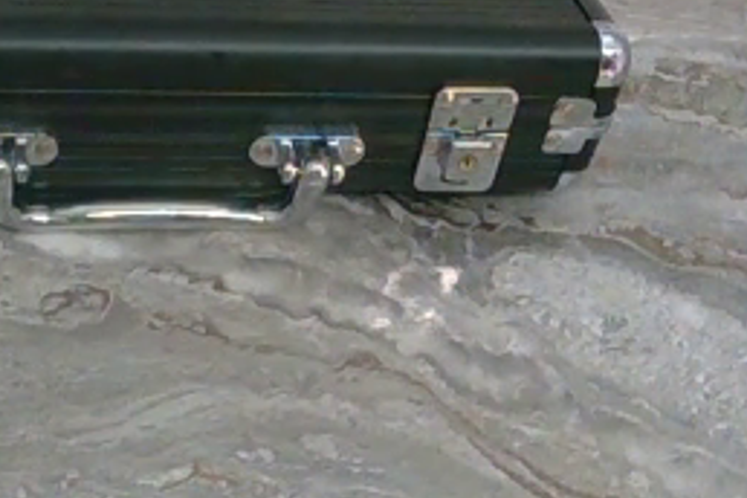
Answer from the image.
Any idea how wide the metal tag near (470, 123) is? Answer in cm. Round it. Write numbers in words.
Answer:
Three centimetres.
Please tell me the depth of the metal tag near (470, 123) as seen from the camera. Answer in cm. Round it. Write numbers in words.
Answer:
Thirty-six centimetres.
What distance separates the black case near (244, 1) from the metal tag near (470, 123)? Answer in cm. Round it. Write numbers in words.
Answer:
Eight centimetres.
